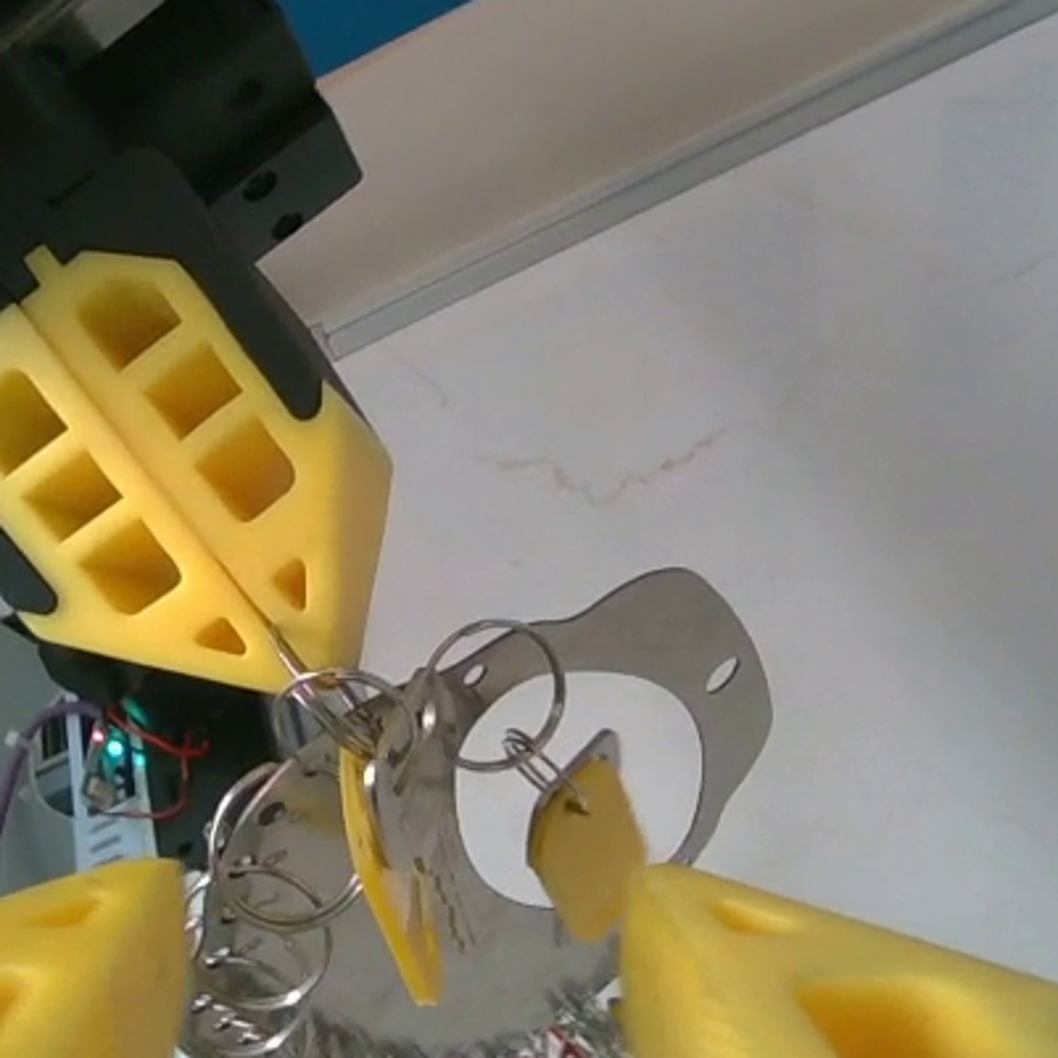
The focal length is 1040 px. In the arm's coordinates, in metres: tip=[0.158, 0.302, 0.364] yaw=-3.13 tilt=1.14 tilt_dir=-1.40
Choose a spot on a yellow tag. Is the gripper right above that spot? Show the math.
Yellow tag: at (399, 895)
Spot straight below the gripper: below the picture
Gap right in the picture ≈ -0.015 m
Gap up in the picture ≈ 0.016 m
Picture right, in the arm's axes = (cos(yaw), sin(yaw)) = (cos(-3.13), sin(-3.13)) = (-1.000, -0.012)
Picture up, in the arm's axes = (-sin(yaw), cos(yaw)) = (0.012, -1.000)
Move = gap right × picture right + gap up × picture up = -0.015 × (-1.000, -0.012) + 0.016 × (0.012, -1.000) = (0.015, -0.016) m
Goal = tip + move = (0.158, 0.302) + (0.015, -0.016) = (0.173, 0.286) m
Distance to move = √(0.015² + (-0.016)²) = 0.022 m
Lined up (within 0.02 m)? 0.022 ≥ 0.02, so no
